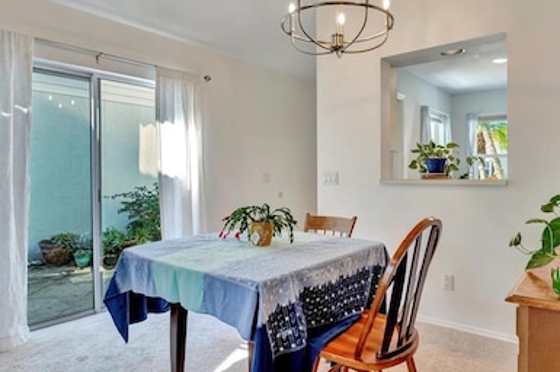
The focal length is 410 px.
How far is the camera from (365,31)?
3308 millimetres

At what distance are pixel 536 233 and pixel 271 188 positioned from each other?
2896 millimetres

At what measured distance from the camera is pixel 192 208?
384 centimetres

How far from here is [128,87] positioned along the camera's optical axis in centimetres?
363

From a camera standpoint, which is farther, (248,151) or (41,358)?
(248,151)

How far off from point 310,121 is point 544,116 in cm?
316

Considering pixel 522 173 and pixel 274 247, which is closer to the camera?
pixel 274 247

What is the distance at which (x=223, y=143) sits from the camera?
426 cm

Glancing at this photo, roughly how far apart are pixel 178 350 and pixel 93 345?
939 millimetres

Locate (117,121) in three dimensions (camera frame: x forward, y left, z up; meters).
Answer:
(3.58, 1.38, 0.57)

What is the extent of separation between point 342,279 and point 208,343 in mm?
1262

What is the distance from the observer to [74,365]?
2.55 metres

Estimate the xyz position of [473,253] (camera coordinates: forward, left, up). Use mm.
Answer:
(2809, -1385, -475)

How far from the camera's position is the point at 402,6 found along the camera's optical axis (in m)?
3.06

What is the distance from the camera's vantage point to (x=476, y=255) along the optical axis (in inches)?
110

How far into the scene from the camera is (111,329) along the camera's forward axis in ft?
10.2

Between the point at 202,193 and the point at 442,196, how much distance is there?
7.08 ft

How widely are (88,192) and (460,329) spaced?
3069mm

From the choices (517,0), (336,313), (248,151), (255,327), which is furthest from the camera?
(248,151)

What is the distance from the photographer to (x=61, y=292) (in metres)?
3.44

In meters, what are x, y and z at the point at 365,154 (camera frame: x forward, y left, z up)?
(3.32, -0.73, 0.27)

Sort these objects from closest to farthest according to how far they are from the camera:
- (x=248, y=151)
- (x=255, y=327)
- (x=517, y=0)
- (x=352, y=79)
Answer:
1. (x=255, y=327)
2. (x=517, y=0)
3. (x=352, y=79)
4. (x=248, y=151)

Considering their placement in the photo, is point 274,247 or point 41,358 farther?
point 41,358
